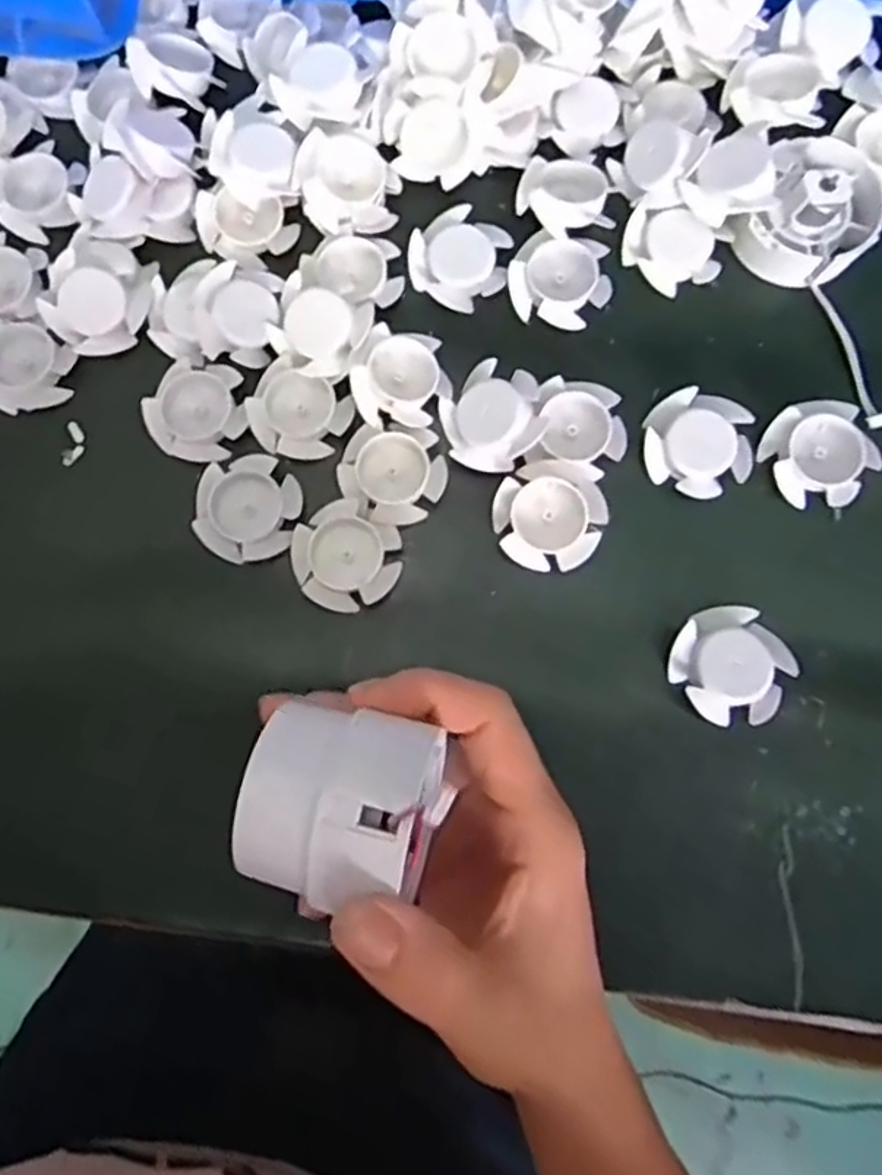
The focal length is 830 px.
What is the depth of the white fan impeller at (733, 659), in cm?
30.0
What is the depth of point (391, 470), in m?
0.317
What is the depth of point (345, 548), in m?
0.310
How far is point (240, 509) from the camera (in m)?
0.314
